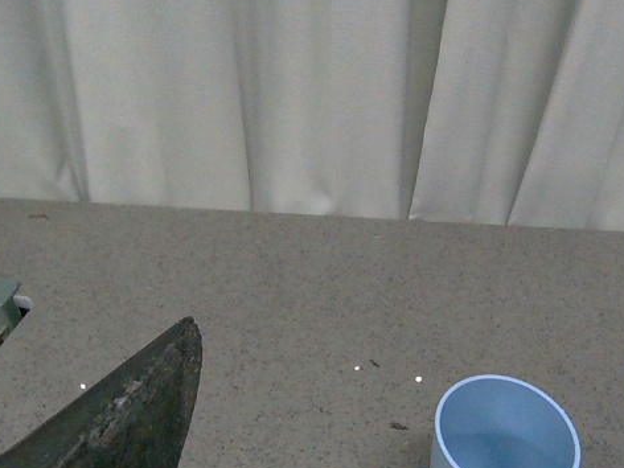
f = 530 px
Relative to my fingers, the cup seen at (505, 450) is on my right.
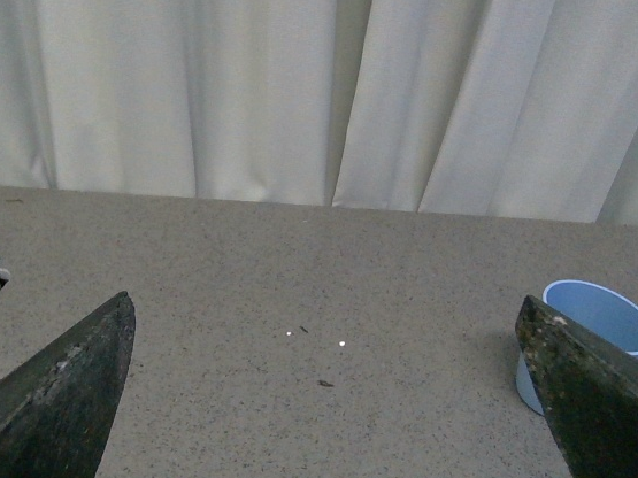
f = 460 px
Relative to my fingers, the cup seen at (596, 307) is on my right.
